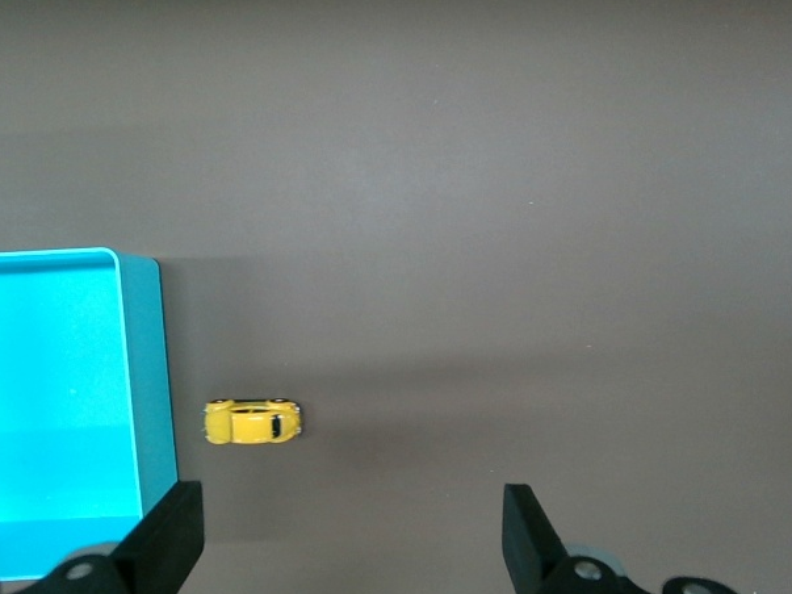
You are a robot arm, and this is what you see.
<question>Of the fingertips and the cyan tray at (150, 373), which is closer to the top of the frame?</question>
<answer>The cyan tray at (150, 373) is nearer the top of the frame than the fingertips.</answer>
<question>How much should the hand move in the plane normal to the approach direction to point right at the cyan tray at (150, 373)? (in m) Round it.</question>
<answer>Move the gripper 0.23 m left and 0.04 m down.</answer>
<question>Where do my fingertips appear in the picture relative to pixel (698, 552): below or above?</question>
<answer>The fingertips appear above pixel (698, 552) in the picture.</answer>
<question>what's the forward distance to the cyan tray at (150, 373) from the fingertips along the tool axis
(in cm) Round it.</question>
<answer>Approximately 35 cm.</answer>
